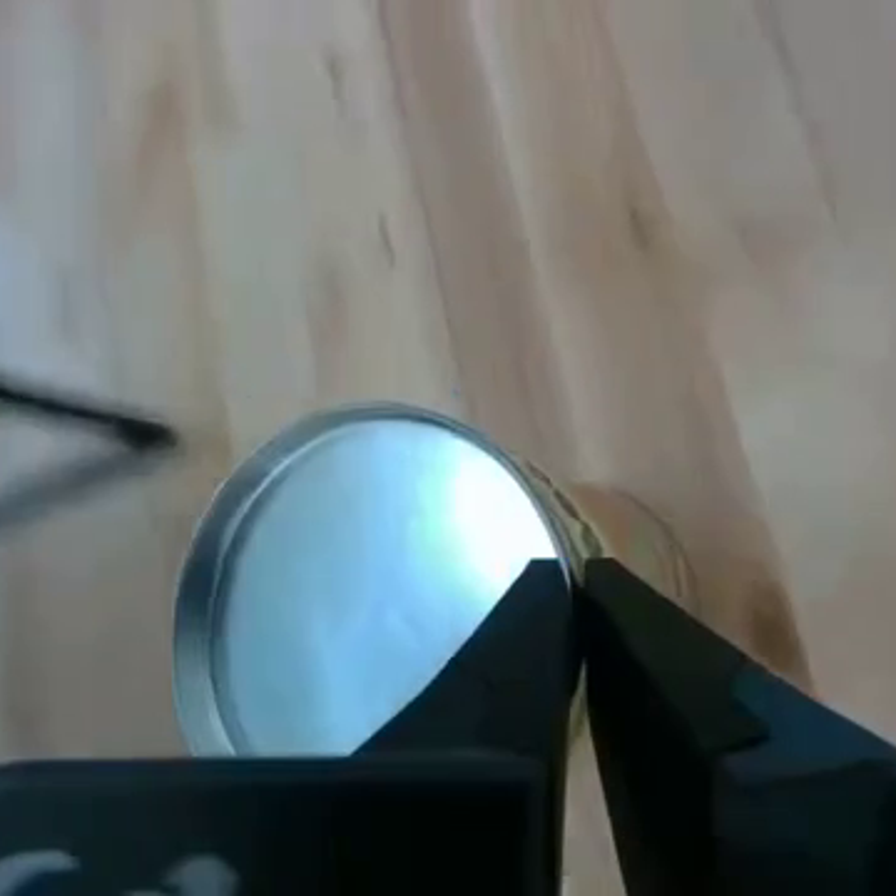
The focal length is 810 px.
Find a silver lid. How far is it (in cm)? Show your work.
Position in the image: (377, 523)
Edges: (182, 725), (476, 435)
Size in pixels = √((476 - 182)² + (725 - 435)²) = 413 px
Physical size ≈ 6.5 cm
Depth = focal length × physical size / size in pixels = 810 × 6.5 / 413 = 12.7 cm
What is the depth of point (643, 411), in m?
0.232
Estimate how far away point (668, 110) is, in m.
0.245
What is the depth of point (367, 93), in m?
0.297
